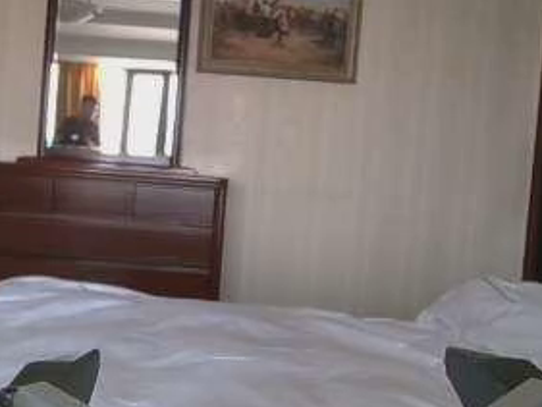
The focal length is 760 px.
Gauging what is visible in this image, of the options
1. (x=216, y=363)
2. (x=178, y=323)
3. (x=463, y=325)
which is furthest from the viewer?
(x=463, y=325)

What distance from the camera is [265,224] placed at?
3.779 m

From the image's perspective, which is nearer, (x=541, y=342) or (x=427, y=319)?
(x=541, y=342)

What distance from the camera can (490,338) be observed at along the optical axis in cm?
160.0

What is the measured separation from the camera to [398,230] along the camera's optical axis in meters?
3.837

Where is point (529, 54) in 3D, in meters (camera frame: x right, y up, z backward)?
(1.279, 0.739, -3.839)

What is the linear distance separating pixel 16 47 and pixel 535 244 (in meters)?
2.695

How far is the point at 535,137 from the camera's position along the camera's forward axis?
12.642 ft

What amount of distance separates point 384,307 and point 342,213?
1.711ft

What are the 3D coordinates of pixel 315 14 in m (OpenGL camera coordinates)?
(0.212, 0.923, -3.726)

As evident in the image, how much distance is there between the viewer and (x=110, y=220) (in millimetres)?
3248

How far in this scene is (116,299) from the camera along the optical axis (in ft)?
5.516

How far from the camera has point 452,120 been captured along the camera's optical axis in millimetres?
3827

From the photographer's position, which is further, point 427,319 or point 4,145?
point 4,145

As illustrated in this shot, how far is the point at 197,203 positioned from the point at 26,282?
153.0 centimetres

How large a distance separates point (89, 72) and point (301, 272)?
4.677ft

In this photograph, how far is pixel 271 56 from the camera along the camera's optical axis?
146.47 inches

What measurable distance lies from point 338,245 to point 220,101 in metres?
0.921

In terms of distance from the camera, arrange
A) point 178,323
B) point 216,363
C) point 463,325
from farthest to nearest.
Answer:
point 463,325 > point 178,323 > point 216,363

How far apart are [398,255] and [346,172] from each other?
490 millimetres

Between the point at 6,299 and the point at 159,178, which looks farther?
the point at 159,178

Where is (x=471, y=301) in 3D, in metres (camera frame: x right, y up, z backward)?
(0.459, -0.226, -1.783)

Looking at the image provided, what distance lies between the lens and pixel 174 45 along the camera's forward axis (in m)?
3.650
